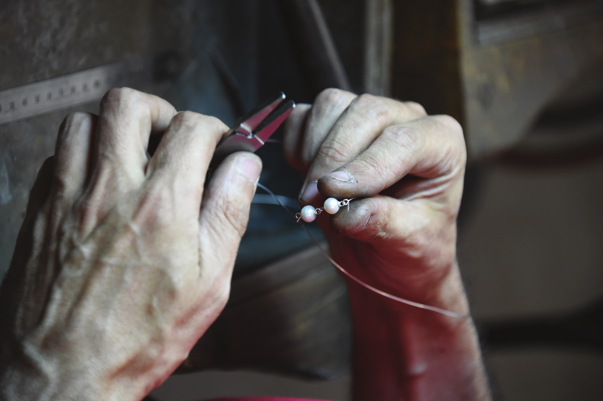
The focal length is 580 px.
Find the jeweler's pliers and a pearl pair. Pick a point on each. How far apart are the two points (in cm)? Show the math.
Jeweler's pliers: at (254, 127), depth ≈ 20.5 cm
Pearl pair: at (327, 208), depth ≈ 18.4 cm
Difference across the image ≈ 3.8 cm
Depth difference = 20.5 - 18.4 = 2.1 cm
Distance = √(difference across the image² + depth difference²) = √(3.8² + 2.1²) = 4.3 cm
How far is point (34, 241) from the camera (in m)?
0.184
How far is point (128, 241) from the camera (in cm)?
17.7
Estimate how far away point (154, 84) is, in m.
0.295
